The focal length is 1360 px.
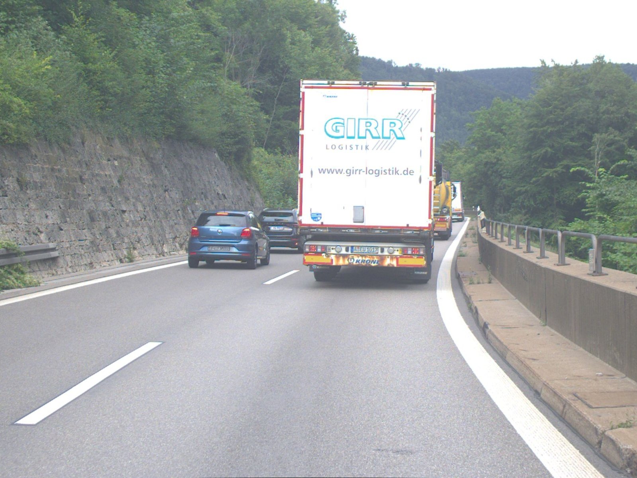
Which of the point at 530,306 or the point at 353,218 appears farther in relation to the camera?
the point at 353,218

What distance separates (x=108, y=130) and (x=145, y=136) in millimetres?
4244

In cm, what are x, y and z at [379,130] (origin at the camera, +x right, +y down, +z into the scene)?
(111, -197, 2488)

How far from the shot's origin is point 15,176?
91.7 feet

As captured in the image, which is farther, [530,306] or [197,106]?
[197,106]

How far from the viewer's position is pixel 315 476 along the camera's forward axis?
801 cm

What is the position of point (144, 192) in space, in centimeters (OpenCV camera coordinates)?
(-499, -132, 3906)

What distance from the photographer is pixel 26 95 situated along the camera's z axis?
29.2 m

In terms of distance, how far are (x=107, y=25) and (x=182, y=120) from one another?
3.96 metres

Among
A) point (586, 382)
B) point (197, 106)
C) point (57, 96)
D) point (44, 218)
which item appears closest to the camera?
point (586, 382)

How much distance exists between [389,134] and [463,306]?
392cm

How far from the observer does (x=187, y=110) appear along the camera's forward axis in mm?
46119

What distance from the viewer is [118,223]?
114 feet

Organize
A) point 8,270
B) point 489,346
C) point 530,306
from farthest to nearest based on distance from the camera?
point 8,270 > point 530,306 > point 489,346

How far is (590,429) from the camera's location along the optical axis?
30.9 feet

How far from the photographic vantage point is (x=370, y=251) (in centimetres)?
2533

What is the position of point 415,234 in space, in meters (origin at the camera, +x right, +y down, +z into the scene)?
(1.77, -0.08, 24.93)

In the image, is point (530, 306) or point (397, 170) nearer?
point (530, 306)

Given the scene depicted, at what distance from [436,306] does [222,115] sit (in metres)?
30.0

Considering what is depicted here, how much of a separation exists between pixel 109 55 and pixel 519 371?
86.2 ft

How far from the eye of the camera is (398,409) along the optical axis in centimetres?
1066

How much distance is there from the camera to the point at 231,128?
5195cm

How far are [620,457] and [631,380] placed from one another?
3118mm
